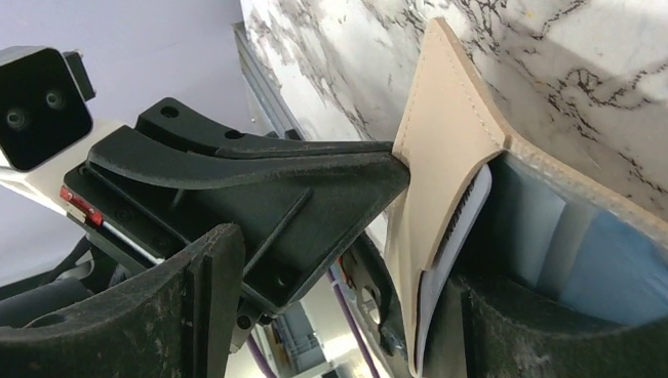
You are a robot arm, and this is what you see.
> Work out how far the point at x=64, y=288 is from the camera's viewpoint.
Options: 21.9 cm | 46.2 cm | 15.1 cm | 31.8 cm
21.9 cm
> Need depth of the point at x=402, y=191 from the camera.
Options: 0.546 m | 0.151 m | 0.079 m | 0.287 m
0.151 m
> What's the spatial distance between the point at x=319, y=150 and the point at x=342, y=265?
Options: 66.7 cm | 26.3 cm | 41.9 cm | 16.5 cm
26.3 cm
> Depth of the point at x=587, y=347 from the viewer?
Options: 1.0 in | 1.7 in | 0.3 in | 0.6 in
1.7 in
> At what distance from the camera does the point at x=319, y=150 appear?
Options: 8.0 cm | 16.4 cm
16.4 cm
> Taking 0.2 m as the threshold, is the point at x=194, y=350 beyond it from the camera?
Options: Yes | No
No
